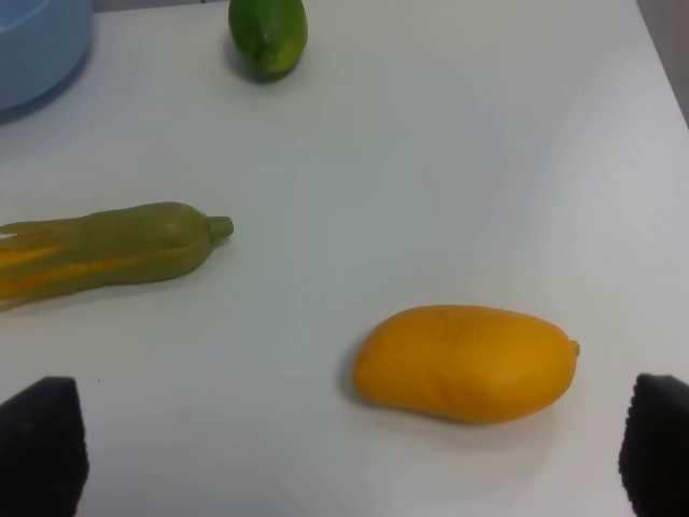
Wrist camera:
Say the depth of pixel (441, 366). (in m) 0.338 m
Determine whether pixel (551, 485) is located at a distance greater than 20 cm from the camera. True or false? True
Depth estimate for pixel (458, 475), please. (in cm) 36.4 cm
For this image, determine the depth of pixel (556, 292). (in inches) 16.8 in
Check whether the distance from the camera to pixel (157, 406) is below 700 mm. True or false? True
